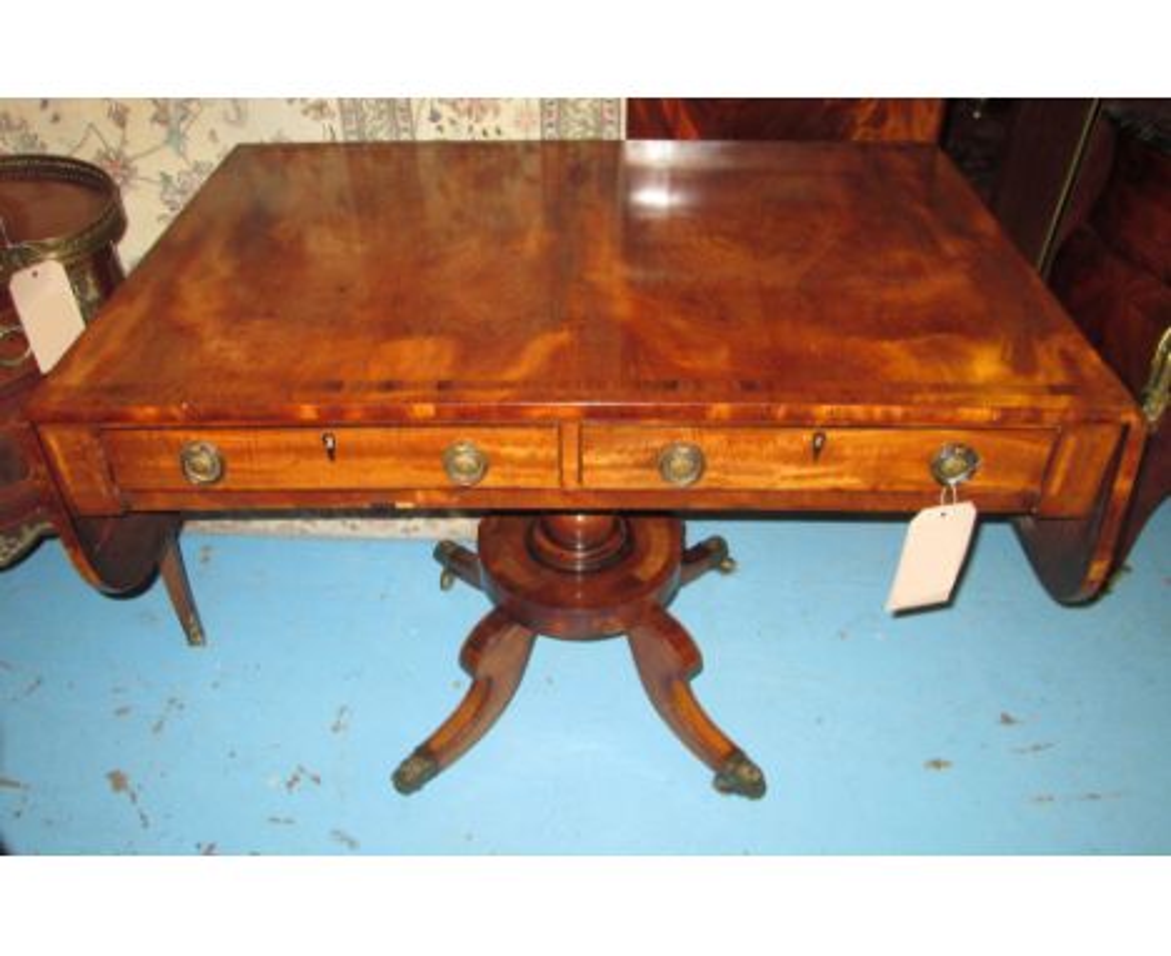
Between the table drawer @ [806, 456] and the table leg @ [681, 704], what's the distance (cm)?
50.9 centimeters.
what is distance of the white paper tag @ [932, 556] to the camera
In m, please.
1.123 meters.
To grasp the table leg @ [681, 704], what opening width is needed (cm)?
7.4 centimeters.
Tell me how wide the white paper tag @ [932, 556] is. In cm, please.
5.7 centimeters.
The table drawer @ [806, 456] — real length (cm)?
40.5 centimeters.
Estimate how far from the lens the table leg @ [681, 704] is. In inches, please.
58.9 inches.
